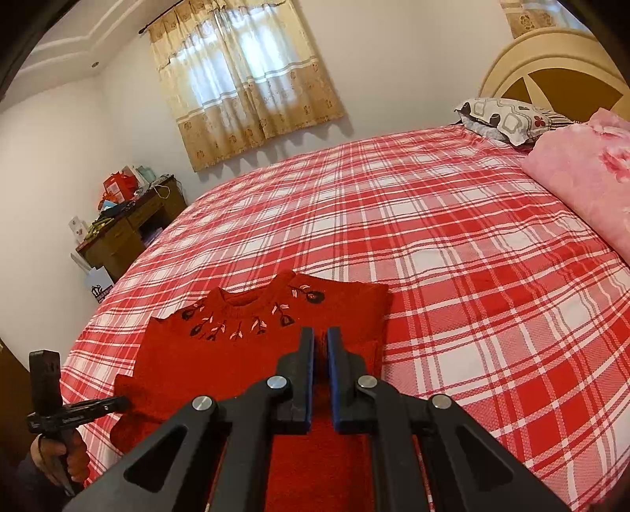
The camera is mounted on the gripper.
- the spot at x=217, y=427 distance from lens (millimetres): 61
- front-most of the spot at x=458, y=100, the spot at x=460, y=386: spot at x=460, y=386
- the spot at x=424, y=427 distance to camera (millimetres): 60
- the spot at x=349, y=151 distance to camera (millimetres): 958
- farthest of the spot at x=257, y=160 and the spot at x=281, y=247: spot at x=257, y=160
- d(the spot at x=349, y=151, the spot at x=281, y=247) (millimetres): 714
